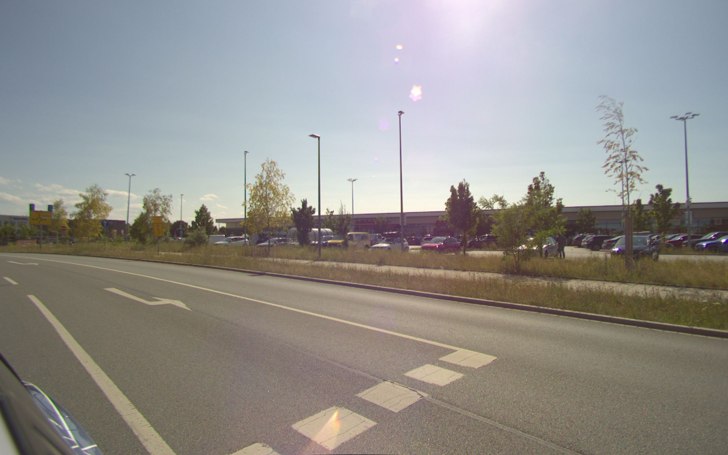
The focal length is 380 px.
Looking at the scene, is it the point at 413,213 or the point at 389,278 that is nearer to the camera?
the point at 389,278

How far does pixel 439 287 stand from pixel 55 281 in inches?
485

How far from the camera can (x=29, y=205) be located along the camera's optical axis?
3763 centimetres

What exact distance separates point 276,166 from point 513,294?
22991 millimetres

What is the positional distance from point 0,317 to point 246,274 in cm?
927

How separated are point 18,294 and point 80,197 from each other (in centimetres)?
4649

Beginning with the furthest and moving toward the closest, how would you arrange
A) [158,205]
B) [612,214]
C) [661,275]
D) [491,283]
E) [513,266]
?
[612,214]
[158,205]
[513,266]
[661,275]
[491,283]

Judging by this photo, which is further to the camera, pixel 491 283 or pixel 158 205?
pixel 158 205

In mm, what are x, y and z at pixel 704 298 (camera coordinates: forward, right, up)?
(8176, 7473, -1523)

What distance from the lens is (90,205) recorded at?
154ft

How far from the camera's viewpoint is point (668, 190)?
110 feet

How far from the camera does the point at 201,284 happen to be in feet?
39.5

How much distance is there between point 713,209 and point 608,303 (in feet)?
239

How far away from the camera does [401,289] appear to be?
10641 millimetres

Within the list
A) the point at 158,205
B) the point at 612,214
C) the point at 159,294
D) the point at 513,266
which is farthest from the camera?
the point at 612,214

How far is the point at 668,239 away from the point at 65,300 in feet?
138

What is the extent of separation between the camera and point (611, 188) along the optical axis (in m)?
14.0

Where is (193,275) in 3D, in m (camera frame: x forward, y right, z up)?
(15.02, -6.56, -1.88)

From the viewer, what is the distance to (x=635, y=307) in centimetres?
744

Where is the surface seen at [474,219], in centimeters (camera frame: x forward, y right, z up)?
(2397, 738, 40)

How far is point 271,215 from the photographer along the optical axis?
1107 inches

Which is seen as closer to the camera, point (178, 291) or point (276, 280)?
point (178, 291)

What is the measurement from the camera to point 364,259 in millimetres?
20123
